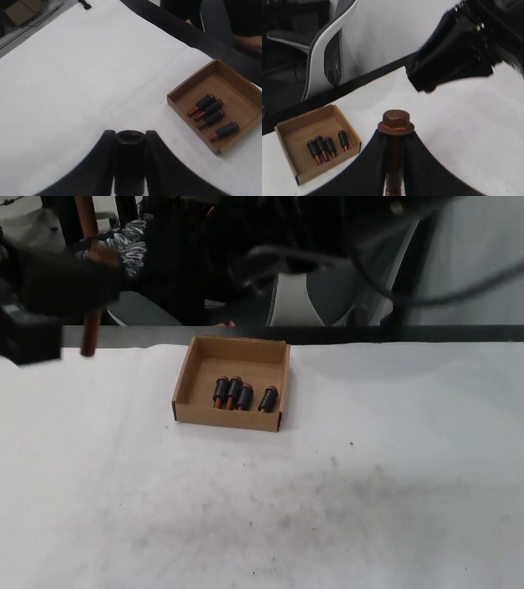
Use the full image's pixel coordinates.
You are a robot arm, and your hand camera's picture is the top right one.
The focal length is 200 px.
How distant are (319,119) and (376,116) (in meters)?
0.16

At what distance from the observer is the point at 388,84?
0.75m

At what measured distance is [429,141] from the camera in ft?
1.87

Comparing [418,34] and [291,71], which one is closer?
[418,34]

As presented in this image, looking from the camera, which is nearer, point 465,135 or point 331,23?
point 331,23

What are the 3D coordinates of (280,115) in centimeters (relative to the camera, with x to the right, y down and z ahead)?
(-31.8, 7.4, 57.5)

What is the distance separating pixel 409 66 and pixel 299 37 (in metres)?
1.02

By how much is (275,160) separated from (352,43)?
3.337 feet

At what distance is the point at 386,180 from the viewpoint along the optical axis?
10.9 cm

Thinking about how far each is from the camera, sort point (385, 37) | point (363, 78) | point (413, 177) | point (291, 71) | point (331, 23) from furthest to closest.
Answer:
point (291, 71), point (385, 37), point (363, 78), point (331, 23), point (413, 177)

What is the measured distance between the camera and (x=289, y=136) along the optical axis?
0.53 m

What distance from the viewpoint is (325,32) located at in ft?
1.67

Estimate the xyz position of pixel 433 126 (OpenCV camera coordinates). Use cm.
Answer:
(12.2, 11.3, 61.5)

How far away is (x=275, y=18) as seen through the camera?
46.99 inches

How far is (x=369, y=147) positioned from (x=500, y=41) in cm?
12.5

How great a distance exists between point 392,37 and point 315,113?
0.66m

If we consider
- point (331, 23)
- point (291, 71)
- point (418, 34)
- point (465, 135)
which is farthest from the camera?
point (291, 71)

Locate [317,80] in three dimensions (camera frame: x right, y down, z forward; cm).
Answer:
(-22.9, -2.5, 61.7)

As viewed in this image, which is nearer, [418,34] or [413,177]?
[413,177]

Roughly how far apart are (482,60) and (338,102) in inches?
20.99

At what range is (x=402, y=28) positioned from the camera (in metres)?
1.00

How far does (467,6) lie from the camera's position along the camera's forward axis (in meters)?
0.18

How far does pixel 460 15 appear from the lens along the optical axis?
18.0 centimetres
